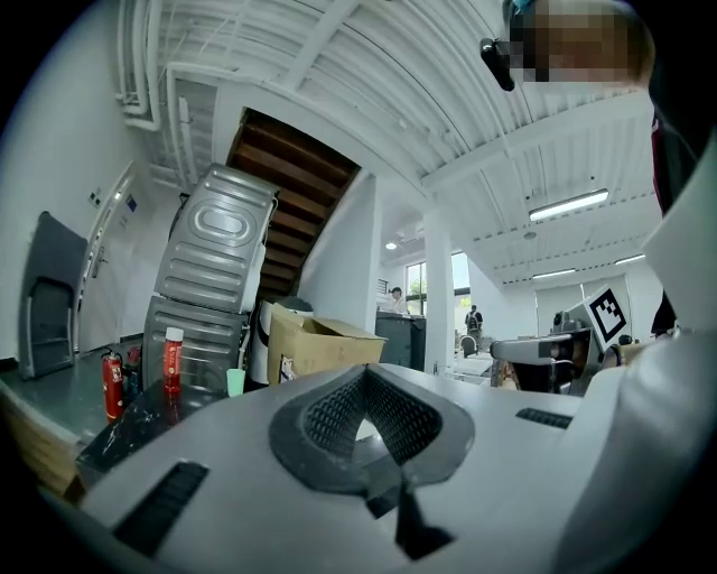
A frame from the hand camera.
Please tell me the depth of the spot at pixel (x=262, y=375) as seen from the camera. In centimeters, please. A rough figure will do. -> 131
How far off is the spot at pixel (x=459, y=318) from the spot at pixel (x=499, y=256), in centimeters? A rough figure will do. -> 301
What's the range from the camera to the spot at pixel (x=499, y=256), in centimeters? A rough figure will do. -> 341
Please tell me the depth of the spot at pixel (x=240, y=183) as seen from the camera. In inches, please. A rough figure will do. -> 32
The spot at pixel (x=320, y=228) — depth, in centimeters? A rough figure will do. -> 205
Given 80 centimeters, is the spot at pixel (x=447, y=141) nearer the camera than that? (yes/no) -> No
